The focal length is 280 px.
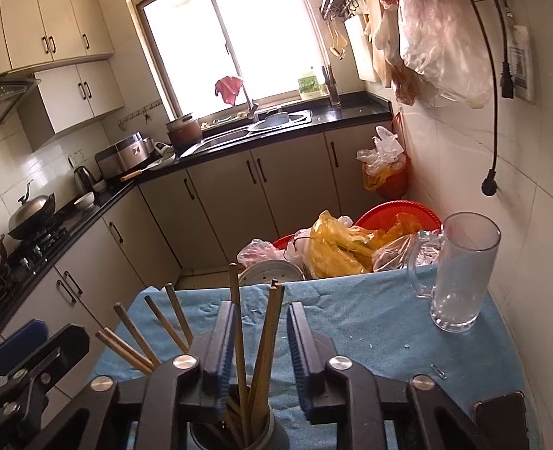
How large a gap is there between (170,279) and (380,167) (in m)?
1.394

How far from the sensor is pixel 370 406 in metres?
0.060

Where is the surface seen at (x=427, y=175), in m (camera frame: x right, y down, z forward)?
(0.537, -0.179, 0.859)

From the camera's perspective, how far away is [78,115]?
1284 mm

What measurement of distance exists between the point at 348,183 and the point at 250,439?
1279mm

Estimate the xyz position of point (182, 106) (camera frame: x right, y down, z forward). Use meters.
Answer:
(-0.692, -0.893, 1.841)

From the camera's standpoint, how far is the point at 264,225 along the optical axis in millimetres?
1547

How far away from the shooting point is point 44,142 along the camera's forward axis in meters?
1.136

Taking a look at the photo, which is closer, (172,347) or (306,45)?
(172,347)

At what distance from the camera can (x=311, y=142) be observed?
4.131 ft

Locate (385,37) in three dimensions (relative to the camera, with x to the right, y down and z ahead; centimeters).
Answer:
(30.7, -51.6, 58.6)

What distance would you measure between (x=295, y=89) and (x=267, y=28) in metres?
0.475

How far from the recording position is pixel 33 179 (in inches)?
46.43

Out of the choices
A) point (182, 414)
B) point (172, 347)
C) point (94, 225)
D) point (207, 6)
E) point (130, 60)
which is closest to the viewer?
point (182, 414)

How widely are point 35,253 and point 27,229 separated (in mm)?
154

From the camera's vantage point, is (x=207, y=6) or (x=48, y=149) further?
(x=207, y=6)

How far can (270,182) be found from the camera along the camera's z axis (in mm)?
1394

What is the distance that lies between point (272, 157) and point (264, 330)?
3.921 feet

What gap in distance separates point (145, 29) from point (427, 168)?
2049 mm

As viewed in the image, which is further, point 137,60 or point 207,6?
point 137,60

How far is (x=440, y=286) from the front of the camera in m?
0.312

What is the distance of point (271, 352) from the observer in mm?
198

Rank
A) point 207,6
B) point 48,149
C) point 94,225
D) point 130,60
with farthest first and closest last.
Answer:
point 130,60, point 207,6, point 48,149, point 94,225
